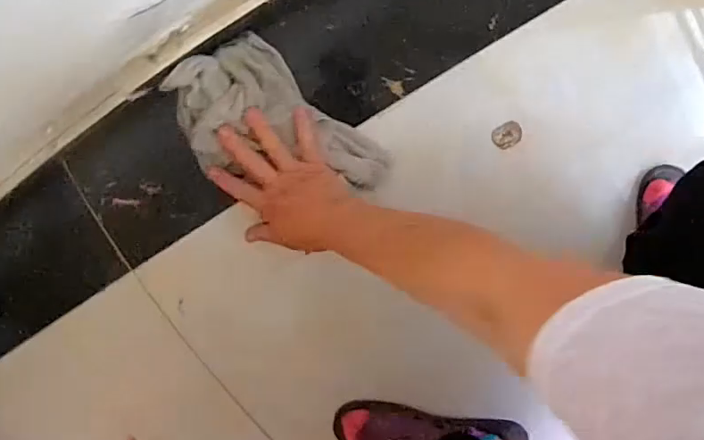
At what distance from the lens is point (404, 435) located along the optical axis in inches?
24.89

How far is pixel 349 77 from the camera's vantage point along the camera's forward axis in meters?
0.56

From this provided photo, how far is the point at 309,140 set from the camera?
551mm

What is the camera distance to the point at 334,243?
47.6cm

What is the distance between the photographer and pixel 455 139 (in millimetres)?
585

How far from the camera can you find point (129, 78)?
0.47 metres

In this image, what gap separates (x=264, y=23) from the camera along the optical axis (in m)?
0.54

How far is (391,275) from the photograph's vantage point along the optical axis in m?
0.43

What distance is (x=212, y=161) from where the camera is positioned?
1.857 ft
